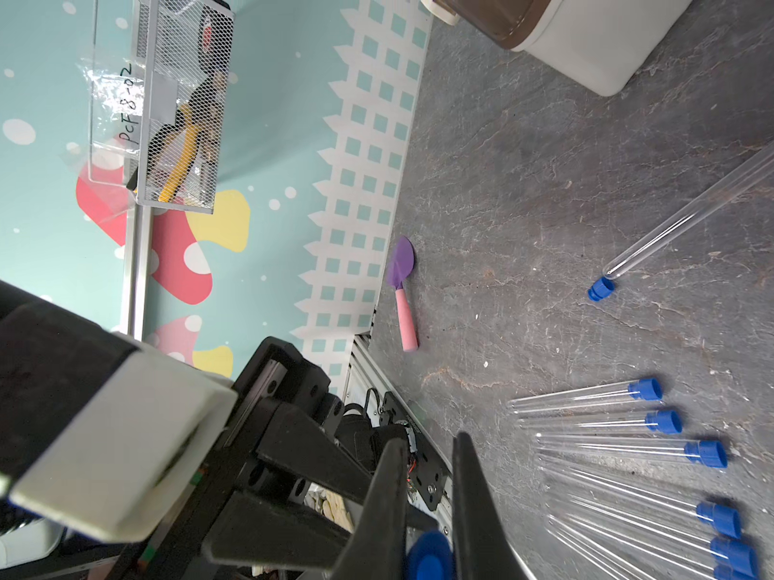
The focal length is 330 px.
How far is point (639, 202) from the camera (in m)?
0.28
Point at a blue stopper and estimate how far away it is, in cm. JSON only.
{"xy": [721, 516], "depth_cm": 21.4}
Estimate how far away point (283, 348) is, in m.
0.16
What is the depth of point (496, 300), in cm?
41.3
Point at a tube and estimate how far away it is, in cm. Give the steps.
Pixel: (631, 448)
Opposite edges: (535, 438), (726, 455)
Apparent span = √((726 − 535)² + (455 − 438)²) = 192 px
Actual span ≈ 15.8 cm
Distance from the camera = focal length × actual span / apparent span = 330 × 15.8 / 192 = 27.2 cm
